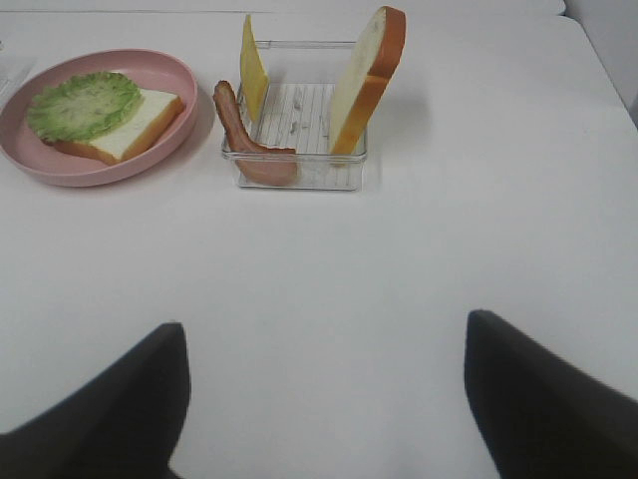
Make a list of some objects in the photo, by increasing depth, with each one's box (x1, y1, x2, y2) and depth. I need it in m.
1. bread slice: [329, 6, 406, 154], 0.413 m
2. brown bacon strip: [213, 80, 297, 187], 0.466 m
3. bread slice: [52, 89, 184, 166], 0.524 m
4. green lettuce: [27, 72, 144, 143], 0.527 m
5. yellow cheese slice: [240, 15, 269, 122], 0.541 m
6. pink plate: [0, 49, 197, 187], 0.589 m

